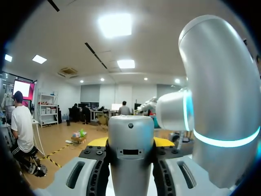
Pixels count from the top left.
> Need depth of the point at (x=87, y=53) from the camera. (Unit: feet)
6.8 ft
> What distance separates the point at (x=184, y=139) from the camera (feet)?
5.2 ft
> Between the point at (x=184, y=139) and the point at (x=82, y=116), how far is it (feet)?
16.2 ft
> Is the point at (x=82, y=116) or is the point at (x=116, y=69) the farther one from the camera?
the point at (x=82, y=116)
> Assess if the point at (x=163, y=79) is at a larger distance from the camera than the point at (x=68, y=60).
yes
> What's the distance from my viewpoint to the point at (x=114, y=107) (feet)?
15.2 ft
